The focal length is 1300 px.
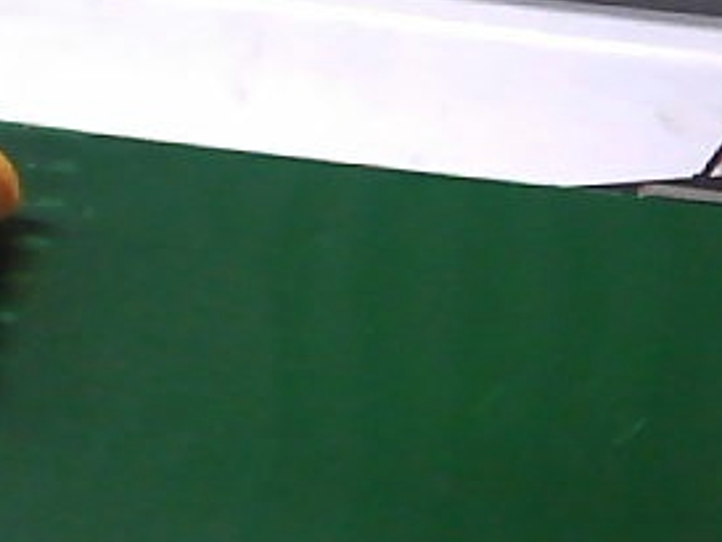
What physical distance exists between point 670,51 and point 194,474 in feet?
1.022

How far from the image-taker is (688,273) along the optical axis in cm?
37.4

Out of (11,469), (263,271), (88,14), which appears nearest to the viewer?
(11,469)

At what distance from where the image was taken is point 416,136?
1.672 ft

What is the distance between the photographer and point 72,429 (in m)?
0.336

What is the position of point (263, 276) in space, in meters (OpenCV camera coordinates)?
(-0.028, 0.002, 0.372)

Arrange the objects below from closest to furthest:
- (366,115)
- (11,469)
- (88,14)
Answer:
(11,469) → (366,115) → (88,14)

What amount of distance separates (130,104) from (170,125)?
2.0cm

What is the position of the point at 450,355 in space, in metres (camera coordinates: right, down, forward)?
(0.025, 0.023, 0.354)

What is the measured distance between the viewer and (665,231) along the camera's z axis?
0.385m

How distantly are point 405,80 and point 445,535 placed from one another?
10.11 inches

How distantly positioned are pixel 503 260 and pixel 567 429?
60 millimetres

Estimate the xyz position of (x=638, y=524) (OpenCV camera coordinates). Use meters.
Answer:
(0.069, 0.063, 0.319)

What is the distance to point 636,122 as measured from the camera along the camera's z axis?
1.693 ft

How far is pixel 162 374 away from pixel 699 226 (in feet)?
0.537

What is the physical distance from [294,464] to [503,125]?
0.224 metres

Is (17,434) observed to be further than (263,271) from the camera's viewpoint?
No

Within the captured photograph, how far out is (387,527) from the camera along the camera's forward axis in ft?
1.044

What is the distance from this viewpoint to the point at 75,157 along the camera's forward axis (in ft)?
1.319

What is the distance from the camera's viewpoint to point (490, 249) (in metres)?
0.379

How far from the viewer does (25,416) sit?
339mm

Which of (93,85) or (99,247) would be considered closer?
(99,247)

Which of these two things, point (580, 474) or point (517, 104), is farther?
point (517, 104)
